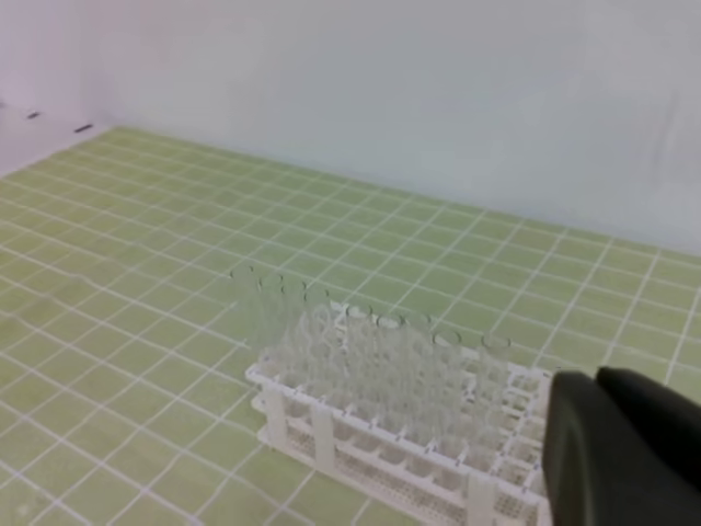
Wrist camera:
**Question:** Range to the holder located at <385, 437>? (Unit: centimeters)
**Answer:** 42.3 cm

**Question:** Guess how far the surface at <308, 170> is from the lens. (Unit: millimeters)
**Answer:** 902 mm

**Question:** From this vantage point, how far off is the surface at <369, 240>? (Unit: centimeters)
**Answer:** 74.0 cm

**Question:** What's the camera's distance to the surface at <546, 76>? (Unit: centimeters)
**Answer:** 68.0 cm

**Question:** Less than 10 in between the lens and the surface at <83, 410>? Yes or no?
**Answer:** no

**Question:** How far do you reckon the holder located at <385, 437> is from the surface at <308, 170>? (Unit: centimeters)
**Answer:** 54.5 cm

